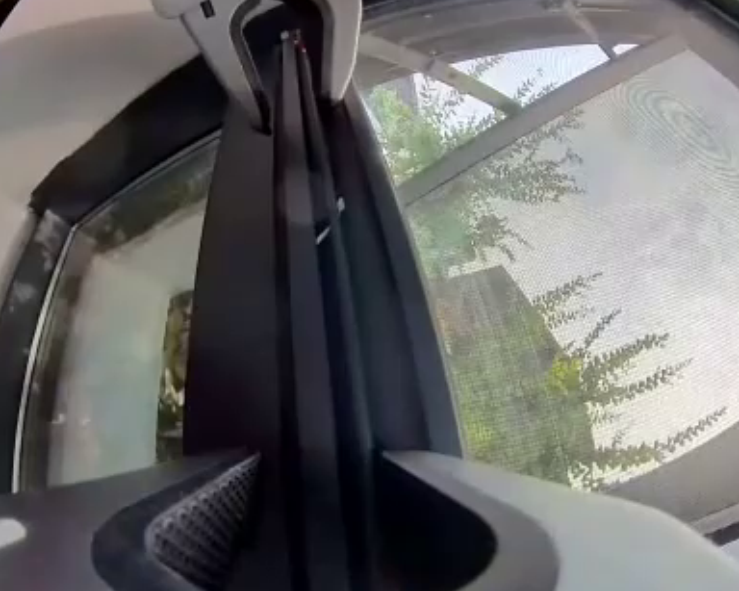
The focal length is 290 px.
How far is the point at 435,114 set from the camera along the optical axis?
0.475m

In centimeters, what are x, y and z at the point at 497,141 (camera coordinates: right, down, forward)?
(24.2, -28.2, 49.9)

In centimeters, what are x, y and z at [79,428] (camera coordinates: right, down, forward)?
(-70.7, 33.4, 46.9)

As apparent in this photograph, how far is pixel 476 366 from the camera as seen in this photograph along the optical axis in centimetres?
44.8

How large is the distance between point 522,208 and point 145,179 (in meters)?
0.709

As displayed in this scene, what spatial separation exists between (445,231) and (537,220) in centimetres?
16.0

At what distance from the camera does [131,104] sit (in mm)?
329

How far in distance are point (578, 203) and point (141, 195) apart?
2.660 feet

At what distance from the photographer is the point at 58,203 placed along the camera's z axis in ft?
1.364

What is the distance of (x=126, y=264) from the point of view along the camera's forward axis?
0.560 m

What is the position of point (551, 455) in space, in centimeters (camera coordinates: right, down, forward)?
(26.4, 21.9, 35.8)

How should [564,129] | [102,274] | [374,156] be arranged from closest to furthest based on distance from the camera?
[374,156] < [564,129] < [102,274]

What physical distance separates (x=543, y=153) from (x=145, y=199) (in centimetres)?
78.0

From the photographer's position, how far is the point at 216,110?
396mm

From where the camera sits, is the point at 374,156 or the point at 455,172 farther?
the point at 455,172

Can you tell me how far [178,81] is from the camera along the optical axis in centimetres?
32.9

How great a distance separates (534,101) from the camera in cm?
45.4

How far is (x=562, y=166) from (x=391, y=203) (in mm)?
469

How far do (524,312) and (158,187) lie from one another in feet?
2.323

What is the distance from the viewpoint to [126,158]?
41.1 cm

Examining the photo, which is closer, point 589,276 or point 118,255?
point 589,276

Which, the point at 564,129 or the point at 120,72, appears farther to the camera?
the point at 564,129

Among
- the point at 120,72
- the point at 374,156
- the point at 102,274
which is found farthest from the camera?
the point at 102,274
